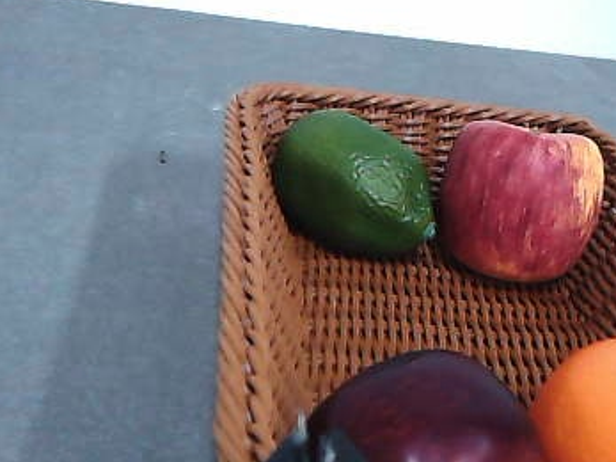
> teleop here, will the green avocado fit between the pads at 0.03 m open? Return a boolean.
false
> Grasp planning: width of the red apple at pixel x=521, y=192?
0.067 m
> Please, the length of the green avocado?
0.081 m
